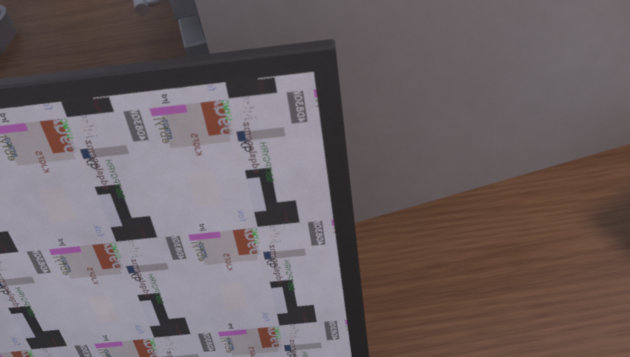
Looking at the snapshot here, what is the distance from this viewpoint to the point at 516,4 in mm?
333

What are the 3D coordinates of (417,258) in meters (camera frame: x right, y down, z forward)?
(0.064, 0.050, 0.393)

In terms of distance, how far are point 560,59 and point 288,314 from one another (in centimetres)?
21.6

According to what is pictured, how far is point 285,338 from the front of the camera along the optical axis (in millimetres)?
313

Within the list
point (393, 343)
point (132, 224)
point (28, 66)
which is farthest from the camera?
point (28, 66)

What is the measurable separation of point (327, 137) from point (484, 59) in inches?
5.81

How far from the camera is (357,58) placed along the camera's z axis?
32.9 centimetres

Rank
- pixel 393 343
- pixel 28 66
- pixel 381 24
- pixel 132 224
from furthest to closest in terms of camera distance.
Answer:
pixel 28 66 > pixel 393 343 > pixel 381 24 > pixel 132 224

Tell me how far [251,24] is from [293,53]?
8.1 centimetres

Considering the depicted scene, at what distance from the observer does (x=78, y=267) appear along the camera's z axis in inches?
11.15

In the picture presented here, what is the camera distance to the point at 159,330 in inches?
12.11

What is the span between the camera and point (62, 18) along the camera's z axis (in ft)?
2.16

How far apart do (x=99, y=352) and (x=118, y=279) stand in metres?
0.05

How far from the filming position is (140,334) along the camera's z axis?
30.9 centimetres

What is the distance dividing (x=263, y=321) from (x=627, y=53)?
26.8 centimetres

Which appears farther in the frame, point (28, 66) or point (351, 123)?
point (28, 66)

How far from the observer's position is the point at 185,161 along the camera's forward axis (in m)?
0.25

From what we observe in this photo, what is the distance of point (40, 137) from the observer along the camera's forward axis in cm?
24.4

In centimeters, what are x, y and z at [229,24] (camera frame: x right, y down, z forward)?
(-4.0, -7.2, 29.6)

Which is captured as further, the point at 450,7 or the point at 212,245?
the point at 450,7

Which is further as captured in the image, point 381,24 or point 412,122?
point 412,122

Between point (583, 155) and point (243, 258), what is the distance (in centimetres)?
27.1

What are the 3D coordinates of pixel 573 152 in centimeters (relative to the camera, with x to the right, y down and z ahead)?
(17.7, -1.8, 43.0)
